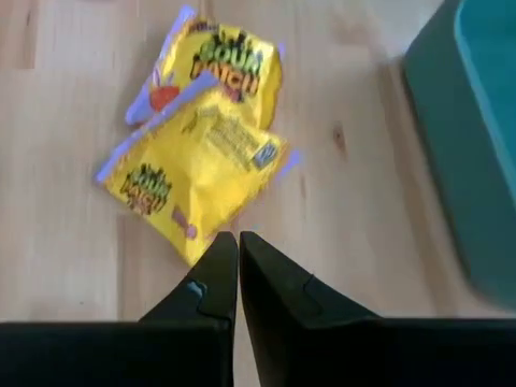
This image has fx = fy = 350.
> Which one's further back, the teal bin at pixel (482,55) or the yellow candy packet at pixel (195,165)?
That's the teal bin.
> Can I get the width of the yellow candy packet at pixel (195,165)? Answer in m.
0.065 m or so.
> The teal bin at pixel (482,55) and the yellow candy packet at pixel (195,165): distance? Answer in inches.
Around 9.1 in.
